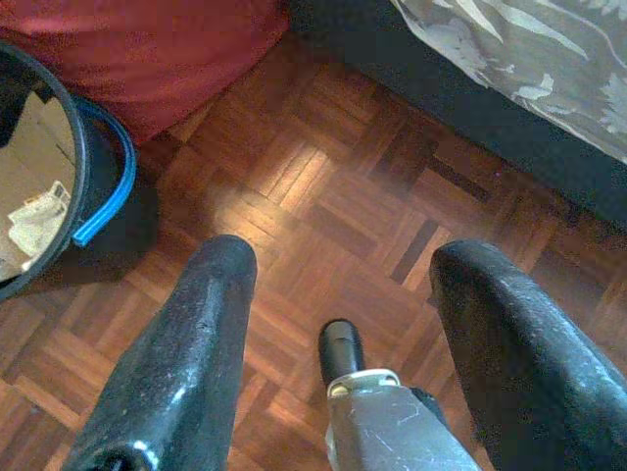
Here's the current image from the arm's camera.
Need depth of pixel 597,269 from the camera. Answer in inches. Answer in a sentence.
Seen from the camera, pixel 597,269 lies at a depth of 26.7 inches.
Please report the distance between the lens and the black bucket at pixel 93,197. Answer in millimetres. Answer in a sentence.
The distance between the lens and the black bucket at pixel 93,197 is 413 millimetres.
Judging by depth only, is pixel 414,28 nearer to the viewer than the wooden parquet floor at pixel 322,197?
Yes.
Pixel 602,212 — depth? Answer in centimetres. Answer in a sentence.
From the viewpoint of this photo, pixel 602,212 is 64.7 centimetres away.
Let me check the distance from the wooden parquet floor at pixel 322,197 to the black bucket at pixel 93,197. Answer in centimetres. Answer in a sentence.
Going straight from the wooden parquet floor at pixel 322,197 to the black bucket at pixel 93,197 covers 37.9 centimetres.
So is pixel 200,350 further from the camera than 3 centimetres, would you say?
Yes.
